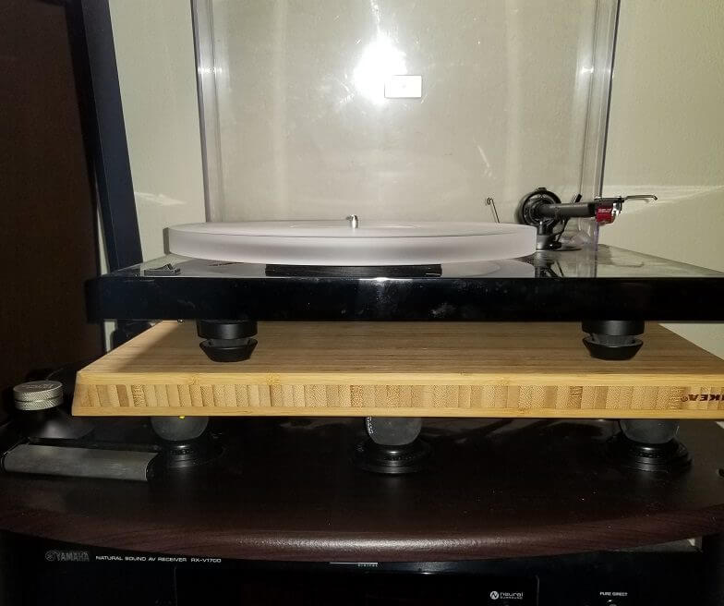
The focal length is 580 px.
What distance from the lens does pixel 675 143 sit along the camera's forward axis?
89 centimetres

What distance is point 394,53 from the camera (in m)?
0.86

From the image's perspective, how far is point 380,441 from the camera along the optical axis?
57 cm

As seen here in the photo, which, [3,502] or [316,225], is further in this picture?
[316,225]

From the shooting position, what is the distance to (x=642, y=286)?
47 cm

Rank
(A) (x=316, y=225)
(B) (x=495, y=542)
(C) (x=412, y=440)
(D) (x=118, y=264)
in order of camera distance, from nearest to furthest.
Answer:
(B) (x=495, y=542)
(C) (x=412, y=440)
(A) (x=316, y=225)
(D) (x=118, y=264)

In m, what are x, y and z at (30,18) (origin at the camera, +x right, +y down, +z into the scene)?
(-0.42, -0.36, 0.74)

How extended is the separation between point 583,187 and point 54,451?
78 centimetres

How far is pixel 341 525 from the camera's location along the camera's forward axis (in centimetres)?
49

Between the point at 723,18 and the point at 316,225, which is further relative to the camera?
the point at 723,18

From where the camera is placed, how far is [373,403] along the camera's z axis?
1.64ft

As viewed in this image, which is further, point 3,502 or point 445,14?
point 445,14

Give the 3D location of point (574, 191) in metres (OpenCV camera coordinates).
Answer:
(0.33, -0.17, 0.89)

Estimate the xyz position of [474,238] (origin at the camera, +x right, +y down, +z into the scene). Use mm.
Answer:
(96, -55, 501)

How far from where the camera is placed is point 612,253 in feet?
2.25

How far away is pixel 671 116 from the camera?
882 mm

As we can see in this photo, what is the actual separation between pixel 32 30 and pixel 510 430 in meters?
0.78

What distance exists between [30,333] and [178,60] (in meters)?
0.46

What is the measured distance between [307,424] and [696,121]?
732 millimetres

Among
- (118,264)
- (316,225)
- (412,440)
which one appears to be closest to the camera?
(412,440)

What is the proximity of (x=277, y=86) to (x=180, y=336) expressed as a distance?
0.44 meters

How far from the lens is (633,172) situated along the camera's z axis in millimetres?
900

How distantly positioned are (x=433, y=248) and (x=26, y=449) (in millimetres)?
436
